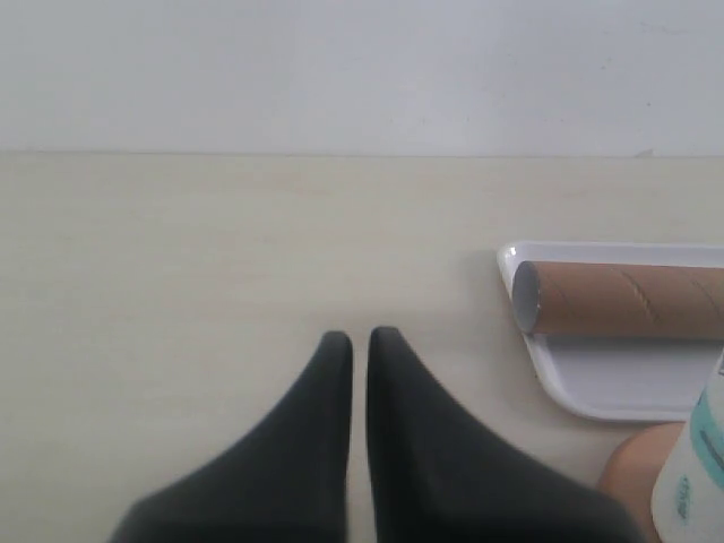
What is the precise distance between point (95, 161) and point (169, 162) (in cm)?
8.6

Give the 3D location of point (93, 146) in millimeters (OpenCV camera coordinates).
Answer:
(-318, -119, 671)

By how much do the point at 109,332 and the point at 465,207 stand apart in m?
0.35

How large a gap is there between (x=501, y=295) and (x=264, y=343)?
0.19 metres

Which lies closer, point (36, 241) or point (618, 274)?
point (618, 274)

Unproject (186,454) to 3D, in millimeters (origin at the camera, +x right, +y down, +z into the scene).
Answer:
(-99, 119, 320)

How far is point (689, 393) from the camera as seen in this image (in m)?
0.36

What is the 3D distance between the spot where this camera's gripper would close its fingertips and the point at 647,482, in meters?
0.24

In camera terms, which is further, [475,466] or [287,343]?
[287,343]

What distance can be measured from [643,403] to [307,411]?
0.34 metres

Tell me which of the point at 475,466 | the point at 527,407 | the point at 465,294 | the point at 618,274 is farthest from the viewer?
the point at 465,294

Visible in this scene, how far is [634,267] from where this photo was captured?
0.39 meters

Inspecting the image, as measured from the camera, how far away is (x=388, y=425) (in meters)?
0.09

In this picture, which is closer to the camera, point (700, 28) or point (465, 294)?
point (465, 294)

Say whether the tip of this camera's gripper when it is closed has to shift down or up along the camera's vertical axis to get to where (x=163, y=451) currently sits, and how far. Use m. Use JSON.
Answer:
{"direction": "down", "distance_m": 0.086}

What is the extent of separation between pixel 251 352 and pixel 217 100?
1.179ft

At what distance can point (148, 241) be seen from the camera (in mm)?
512

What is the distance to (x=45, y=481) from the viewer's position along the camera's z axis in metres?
0.30

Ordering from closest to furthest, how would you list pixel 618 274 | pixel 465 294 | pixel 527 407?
1. pixel 527 407
2. pixel 618 274
3. pixel 465 294

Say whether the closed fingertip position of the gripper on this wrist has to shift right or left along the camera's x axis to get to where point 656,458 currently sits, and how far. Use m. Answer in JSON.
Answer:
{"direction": "right", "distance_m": 0.158}

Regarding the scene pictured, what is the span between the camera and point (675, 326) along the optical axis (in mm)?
381

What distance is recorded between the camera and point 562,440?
0.33m

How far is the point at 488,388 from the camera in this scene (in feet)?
1.20

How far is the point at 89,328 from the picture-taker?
0.41 meters

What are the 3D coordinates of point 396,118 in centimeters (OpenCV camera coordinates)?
(4.3, -15.1, 65.6)

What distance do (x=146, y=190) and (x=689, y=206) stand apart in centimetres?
56.9

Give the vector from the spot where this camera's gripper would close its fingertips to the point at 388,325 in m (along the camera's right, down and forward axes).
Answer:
(0.020, 0.028, 0.298)
